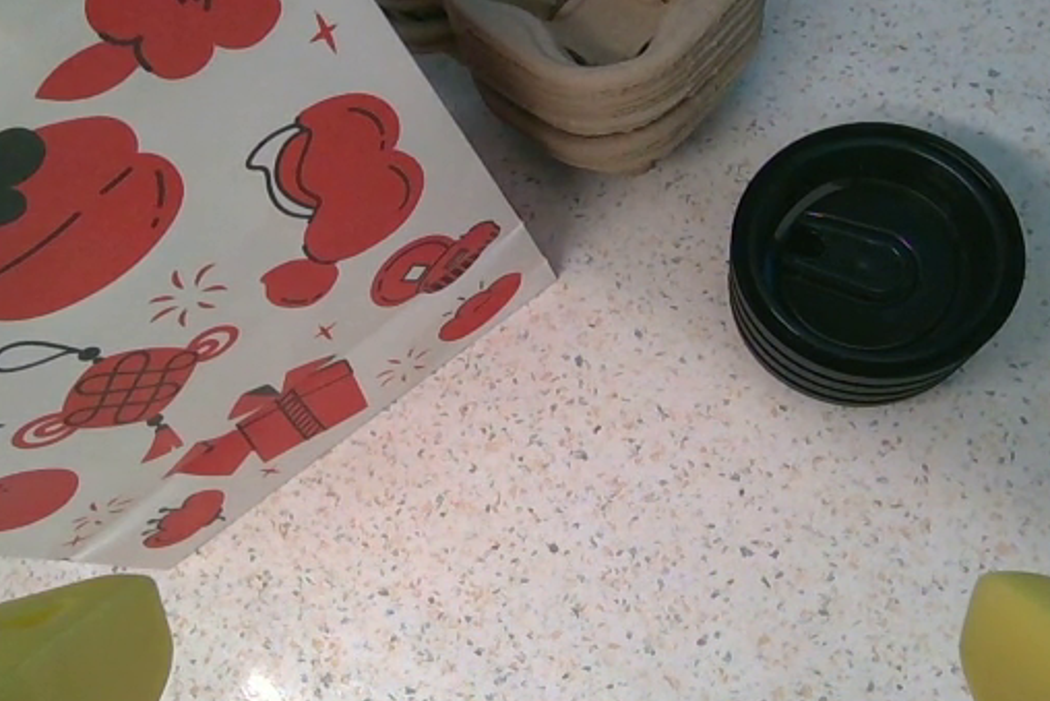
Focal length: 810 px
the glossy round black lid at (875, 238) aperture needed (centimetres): 8.9
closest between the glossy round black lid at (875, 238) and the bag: bag
